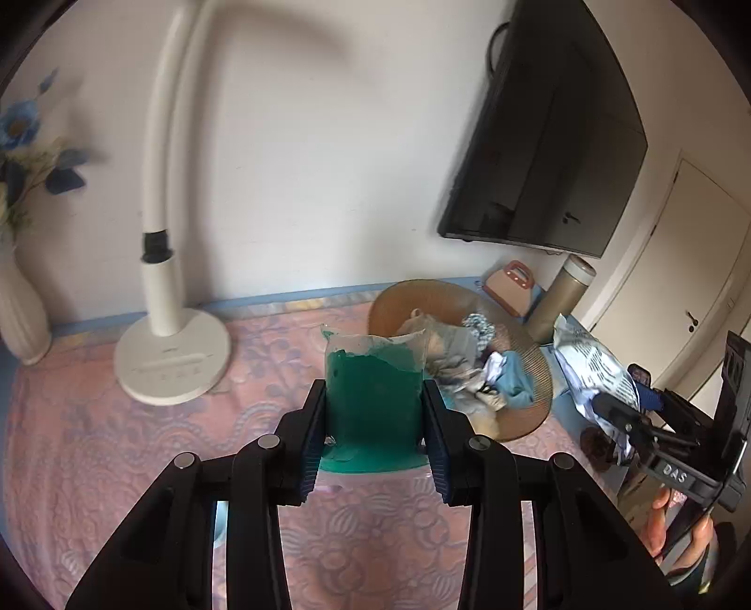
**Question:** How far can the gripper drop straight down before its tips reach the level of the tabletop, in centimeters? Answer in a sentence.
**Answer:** I'd estimate 17.2 cm.

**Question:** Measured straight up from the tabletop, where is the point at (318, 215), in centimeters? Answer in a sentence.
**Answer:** Its height is 12.4 cm.

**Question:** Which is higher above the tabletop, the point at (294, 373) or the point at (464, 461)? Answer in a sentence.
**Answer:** The point at (464, 461) is higher.

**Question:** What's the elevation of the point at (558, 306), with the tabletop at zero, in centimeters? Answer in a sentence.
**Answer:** It's 9.6 cm up.

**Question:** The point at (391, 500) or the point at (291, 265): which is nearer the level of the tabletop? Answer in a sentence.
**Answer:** It's the point at (391, 500).

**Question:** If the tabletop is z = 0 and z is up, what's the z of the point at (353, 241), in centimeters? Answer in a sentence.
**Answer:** Its height is 8.2 cm.

